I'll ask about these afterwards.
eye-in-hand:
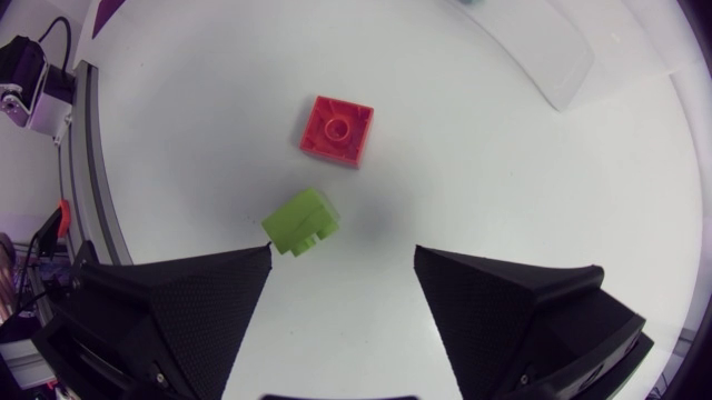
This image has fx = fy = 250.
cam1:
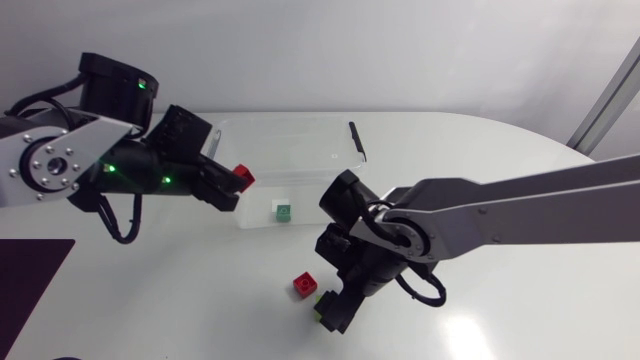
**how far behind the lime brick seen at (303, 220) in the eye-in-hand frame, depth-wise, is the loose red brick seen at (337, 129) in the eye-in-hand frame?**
2.1 centimetres.

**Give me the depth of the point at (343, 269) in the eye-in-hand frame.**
14.3 centimetres.

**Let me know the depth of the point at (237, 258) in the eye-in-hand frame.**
7.7 centimetres.

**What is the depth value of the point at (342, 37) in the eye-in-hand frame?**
16.0 centimetres.

